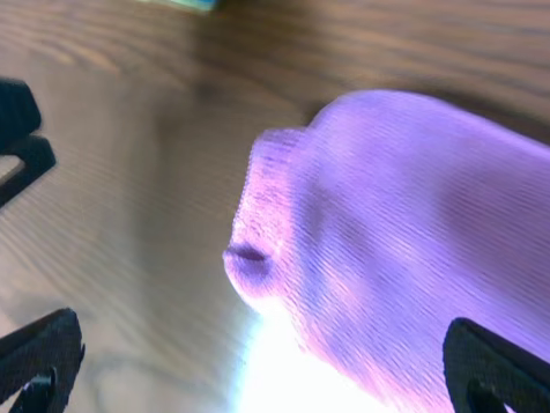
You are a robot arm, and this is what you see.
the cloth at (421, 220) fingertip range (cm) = 9.1
